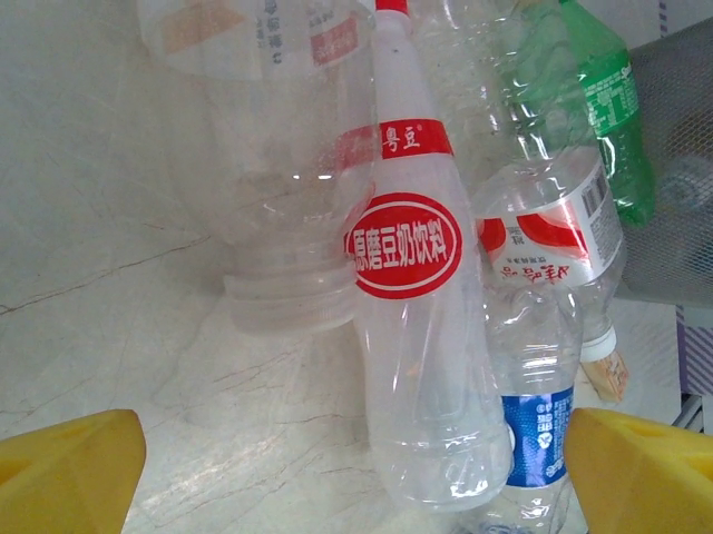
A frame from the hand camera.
Operator: From the camera's view, to catch the red-and-white label at (x=565, y=241) before it topples sideways into the red oval label at (x=404, y=245), put the support on its right or left side?
Options: right | left
Robot: left
Operator: If someone pokes the right side of the white-labelled bottle at (x=439, y=439) from the camera's perspective, does it slide farther or closer with respect to the red-and-white label at (x=565, y=241)?
Options: farther | closer
Robot: farther
Operator: Which side of the image, right or left, is nearer to the blue label at (x=538, y=417)?
Options: left | right
Robot: right
Operator: Suppose the red oval label at (x=404, y=245) and the blue label at (x=538, y=417) switched positions. On which side of the blue label at (x=538, y=417) would the red oval label at (x=404, y=245) then be, left or right?
Options: right | left
Robot: right
